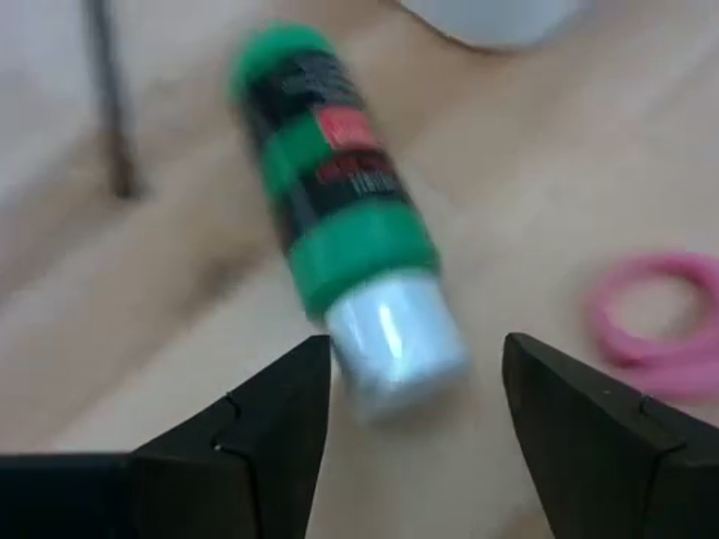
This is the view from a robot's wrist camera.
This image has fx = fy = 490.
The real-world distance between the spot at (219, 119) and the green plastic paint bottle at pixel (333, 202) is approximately 3 inches.
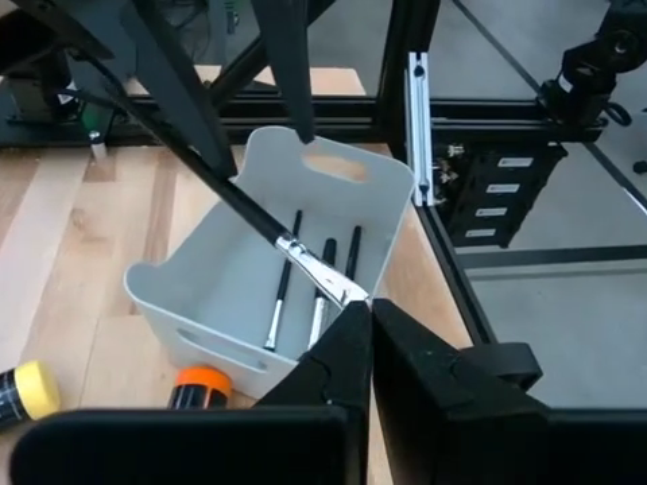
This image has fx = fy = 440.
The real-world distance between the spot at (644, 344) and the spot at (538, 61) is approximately 83 inches.
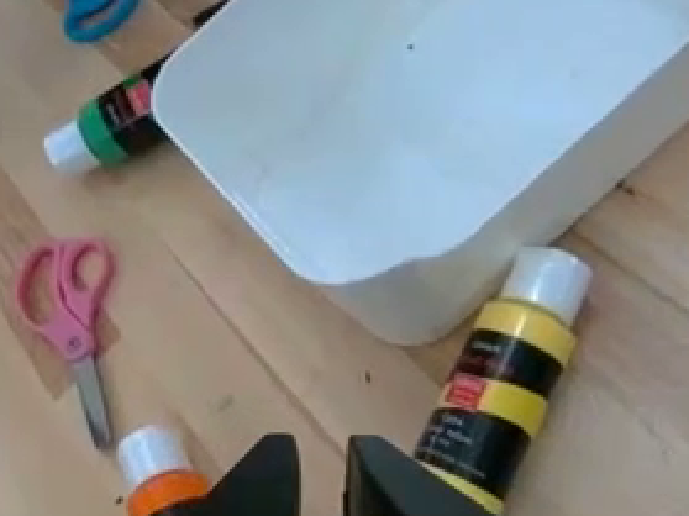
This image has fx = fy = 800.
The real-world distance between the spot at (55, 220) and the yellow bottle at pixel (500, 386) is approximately 10 inches.
